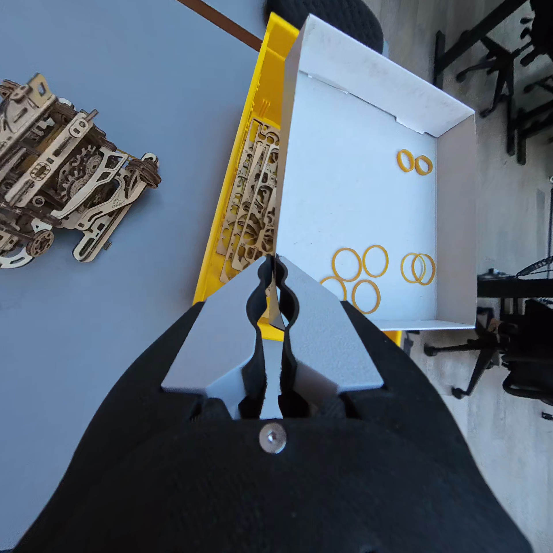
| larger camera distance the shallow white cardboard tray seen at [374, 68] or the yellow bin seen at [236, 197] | yellow bin |
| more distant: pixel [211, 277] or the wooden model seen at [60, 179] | pixel [211, 277] |
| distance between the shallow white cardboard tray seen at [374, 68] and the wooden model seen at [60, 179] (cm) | 24.4 |
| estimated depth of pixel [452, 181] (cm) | 21.3 |
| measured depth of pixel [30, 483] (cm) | 20.4 |
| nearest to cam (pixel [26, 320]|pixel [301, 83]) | pixel [301, 83] |
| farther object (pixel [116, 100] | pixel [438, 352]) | pixel [438, 352] |
